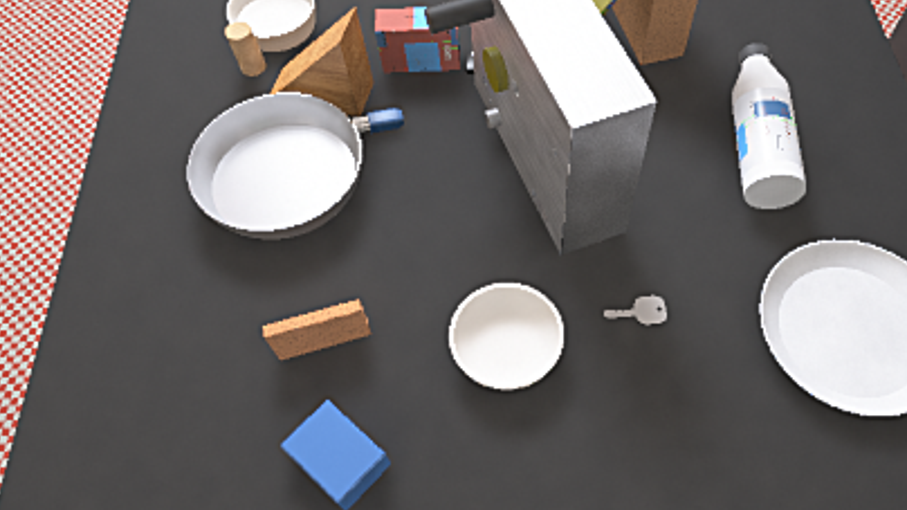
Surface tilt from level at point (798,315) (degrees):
0
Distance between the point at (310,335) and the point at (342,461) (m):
0.105
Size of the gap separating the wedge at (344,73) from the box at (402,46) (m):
0.015
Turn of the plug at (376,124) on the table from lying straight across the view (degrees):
10
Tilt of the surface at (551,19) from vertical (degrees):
90
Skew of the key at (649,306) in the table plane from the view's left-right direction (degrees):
3
